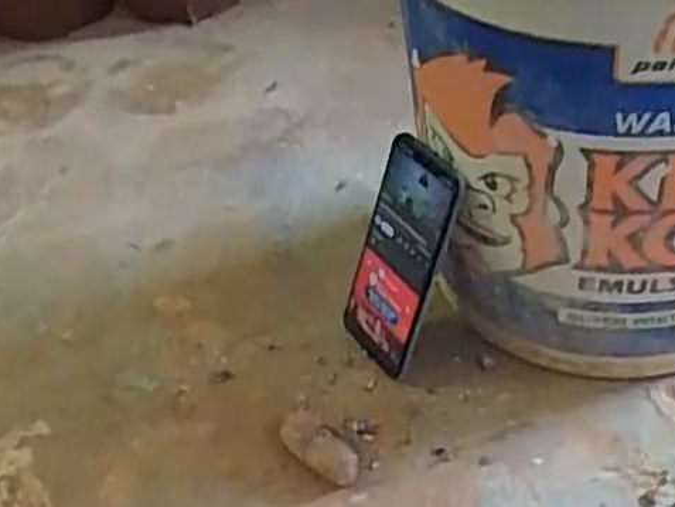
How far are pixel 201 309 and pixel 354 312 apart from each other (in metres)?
0.136

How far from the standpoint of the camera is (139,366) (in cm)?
70.3

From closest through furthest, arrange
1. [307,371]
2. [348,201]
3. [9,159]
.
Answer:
[307,371]
[348,201]
[9,159]

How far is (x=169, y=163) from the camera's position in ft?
2.945

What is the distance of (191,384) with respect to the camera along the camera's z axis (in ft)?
2.243

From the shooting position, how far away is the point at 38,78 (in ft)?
3.379

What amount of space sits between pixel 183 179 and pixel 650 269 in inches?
18.11

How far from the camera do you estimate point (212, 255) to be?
0.791m

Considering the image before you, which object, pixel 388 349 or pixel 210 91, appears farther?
pixel 210 91

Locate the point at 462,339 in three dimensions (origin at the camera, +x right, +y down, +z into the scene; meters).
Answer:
(0.092, 0.063, 0.693)

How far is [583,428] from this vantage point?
2.031ft

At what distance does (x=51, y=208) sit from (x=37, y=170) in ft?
0.185

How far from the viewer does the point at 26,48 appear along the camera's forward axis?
1.054m

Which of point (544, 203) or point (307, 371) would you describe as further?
point (307, 371)

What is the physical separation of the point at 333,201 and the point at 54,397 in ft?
0.931

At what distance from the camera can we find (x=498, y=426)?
2.062 ft

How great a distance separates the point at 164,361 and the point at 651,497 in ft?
1.161

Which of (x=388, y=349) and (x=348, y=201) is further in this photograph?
(x=348, y=201)

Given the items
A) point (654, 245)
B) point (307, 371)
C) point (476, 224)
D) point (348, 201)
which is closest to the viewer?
point (654, 245)

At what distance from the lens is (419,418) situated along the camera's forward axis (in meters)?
0.640

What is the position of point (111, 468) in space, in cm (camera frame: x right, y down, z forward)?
(-15.1, 14.3, 63.5)

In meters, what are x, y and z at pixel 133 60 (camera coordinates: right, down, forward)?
(-0.210, -0.199, 0.983)

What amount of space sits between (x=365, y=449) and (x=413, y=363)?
0.275 ft
